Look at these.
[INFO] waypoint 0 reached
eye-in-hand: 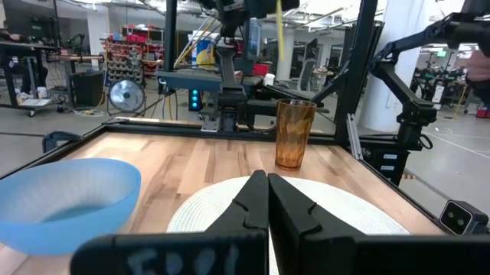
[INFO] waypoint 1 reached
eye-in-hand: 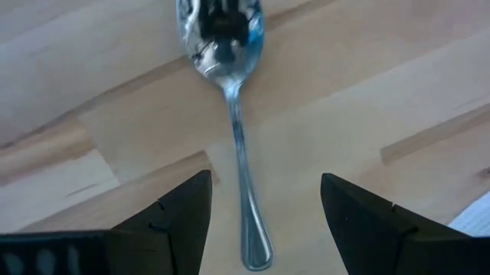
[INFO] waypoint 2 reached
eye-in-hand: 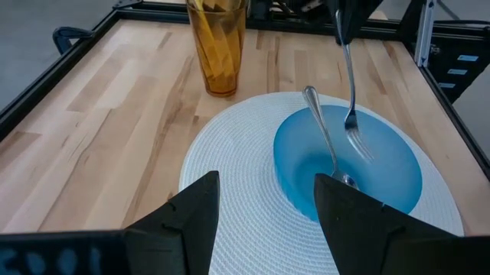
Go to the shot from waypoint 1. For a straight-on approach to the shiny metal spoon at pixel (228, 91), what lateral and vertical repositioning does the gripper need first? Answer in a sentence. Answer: That's 2.0 centimetres to the left and 3.5 centimetres up.
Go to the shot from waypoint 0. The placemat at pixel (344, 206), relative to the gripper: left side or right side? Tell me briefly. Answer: Hmm, right.
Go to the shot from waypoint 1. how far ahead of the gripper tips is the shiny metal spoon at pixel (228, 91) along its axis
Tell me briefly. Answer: 3.9 centimetres forward.
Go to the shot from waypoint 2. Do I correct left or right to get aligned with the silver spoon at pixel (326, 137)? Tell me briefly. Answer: Right for the silver spoon at pixel (326, 137).
